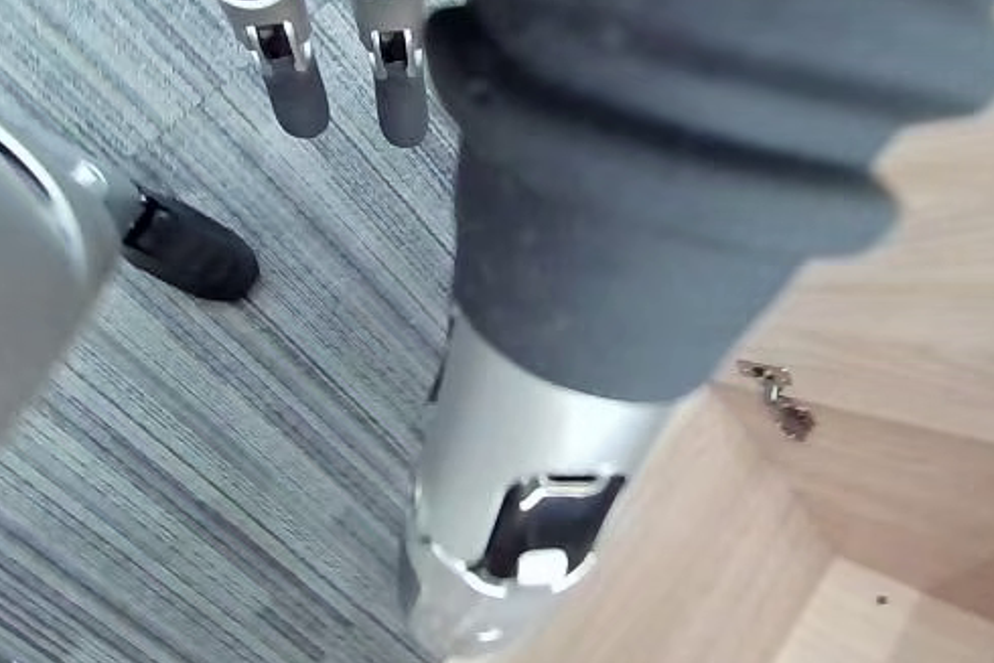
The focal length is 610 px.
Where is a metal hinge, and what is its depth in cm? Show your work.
Position in the image: (794, 420)
Edges: (758, 363), (809, 434)
Size in pixels = √((809 − 758)² + (434 − 363)²) = 87 px
True size ≈ 9.4 cm
Depth = focal length × true size / size in pixels = 610 × 9.4 / 87 = 65.9 cm
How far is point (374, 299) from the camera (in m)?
0.63
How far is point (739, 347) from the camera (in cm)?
64.1
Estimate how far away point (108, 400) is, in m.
0.53
